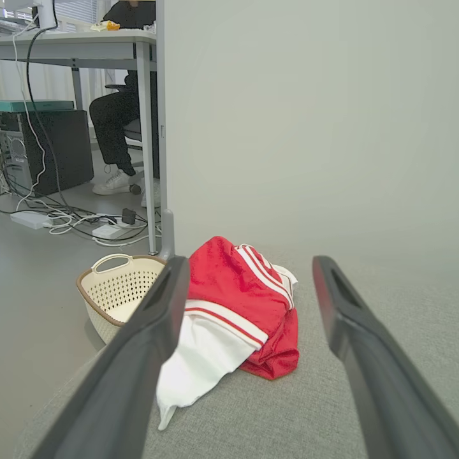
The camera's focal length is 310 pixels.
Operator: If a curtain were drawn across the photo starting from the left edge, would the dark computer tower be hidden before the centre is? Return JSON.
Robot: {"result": "yes"}
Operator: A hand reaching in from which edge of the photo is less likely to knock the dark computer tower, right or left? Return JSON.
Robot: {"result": "right"}
